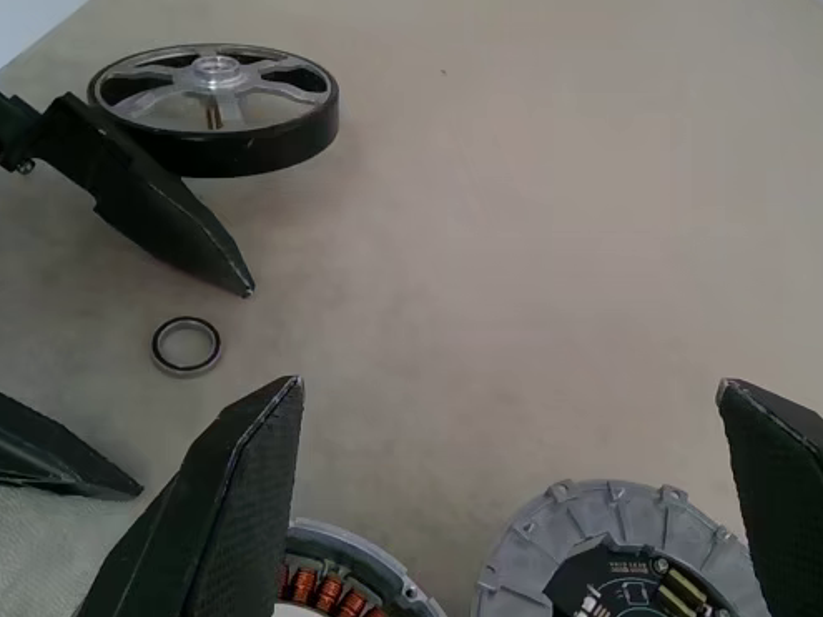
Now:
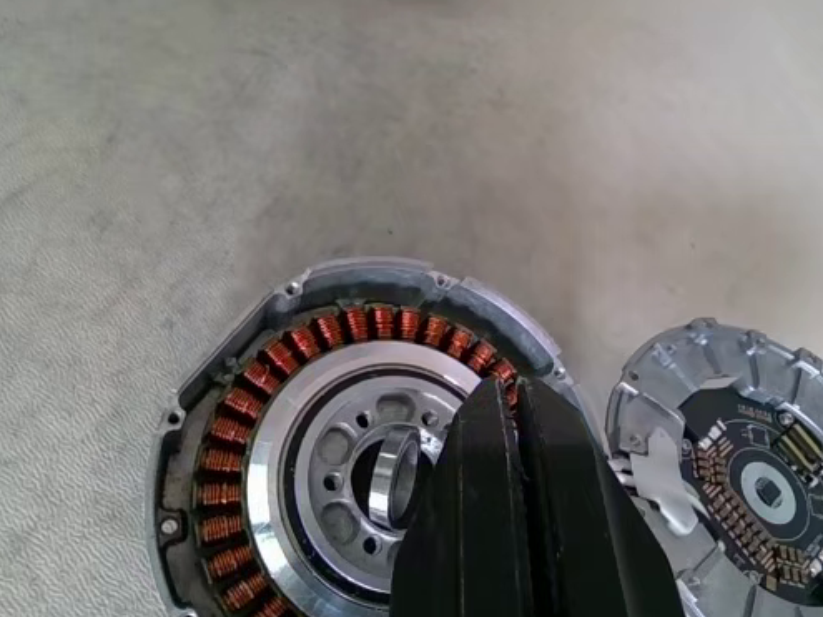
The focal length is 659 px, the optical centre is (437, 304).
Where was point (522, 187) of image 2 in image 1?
[372, 379]
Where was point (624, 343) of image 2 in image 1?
[498, 515]
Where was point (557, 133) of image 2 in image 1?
[402, 314]
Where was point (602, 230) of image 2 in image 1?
[460, 400]
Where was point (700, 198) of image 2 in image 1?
[555, 339]
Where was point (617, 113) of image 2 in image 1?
[459, 277]
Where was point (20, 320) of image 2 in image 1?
out of view
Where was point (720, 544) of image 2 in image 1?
out of view
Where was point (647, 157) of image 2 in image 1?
[495, 312]
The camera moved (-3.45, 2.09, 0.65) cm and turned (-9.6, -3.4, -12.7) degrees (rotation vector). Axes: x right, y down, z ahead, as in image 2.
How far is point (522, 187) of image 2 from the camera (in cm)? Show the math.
Match in image 1: (372, 379)
Lens distortion: small
Corrected for the turn = (372, 379) rotated by (9.6, 3.4, 12.7) degrees = (409, 257)
Parallax in x = 409 - 522 = -113 px
Pixels from centre = 409 - 437 = -28 px
Depth = (focal length * move right - pixels from centre * move ahead) / parallax = (659 * (-3.45) - (-28) * 0.65) / (-113) = (-2273.55 - (-18.2)) / (-113) = -2255.35 / (-113) = 20.0 cm
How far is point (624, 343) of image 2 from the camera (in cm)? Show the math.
Match in image 1: (498, 515)
Lens distortion: small
Corrected for the turn = (498, 515) rotated by (9.6, 3.4, 12.7) degrees = (500, 412)
Parallax in x = 500 - 624 = -124 px
Pixels from centre = 500 - 437 = 63 px
Depth = (focal length * move right - pixels from centre * move ahead) / parallax = (659 * (-3.45) - 63 * 0.65) / (-124) = (-2273.55 - 40.95) / (-124) = -2314.5 / (-124) = 18.7 cm
